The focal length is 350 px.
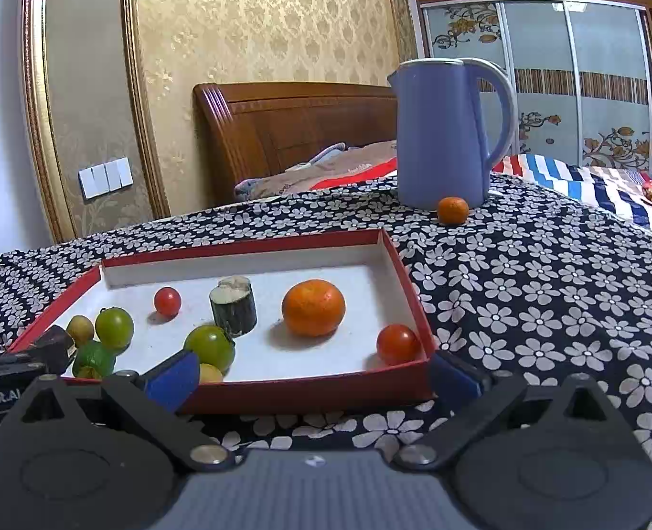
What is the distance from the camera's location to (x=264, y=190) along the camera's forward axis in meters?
1.167

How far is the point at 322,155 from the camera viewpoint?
159.9 centimetres

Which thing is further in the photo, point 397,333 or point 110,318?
point 110,318

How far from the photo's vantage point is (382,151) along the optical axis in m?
1.687

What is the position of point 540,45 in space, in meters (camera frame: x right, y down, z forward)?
(2.031, -2.044, 2.410)

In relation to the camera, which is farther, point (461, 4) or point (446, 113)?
point (461, 4)

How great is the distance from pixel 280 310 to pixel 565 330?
23.0 cm

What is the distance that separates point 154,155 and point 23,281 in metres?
0.728

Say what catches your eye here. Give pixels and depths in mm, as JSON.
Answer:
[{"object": "large orange mandarin", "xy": [313, 307], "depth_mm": 242}, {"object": "small orange mandarin", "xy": [453, 210], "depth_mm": 441}, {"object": "handle", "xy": [506, 114], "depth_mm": 453}, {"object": "white floor", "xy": [361, 303], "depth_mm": 293}]

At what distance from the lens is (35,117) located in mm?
686

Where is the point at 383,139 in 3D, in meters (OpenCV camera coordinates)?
(0.372, -0.796, 2.156)

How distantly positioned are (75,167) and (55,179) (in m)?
0.078

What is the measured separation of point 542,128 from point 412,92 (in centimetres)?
316.0

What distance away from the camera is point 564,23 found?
84.23 inches

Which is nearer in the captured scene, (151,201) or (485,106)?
(151,201)

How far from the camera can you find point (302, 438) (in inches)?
6.72

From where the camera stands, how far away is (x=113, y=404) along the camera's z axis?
0.225 ft

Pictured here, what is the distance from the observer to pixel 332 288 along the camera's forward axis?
0.832 feet
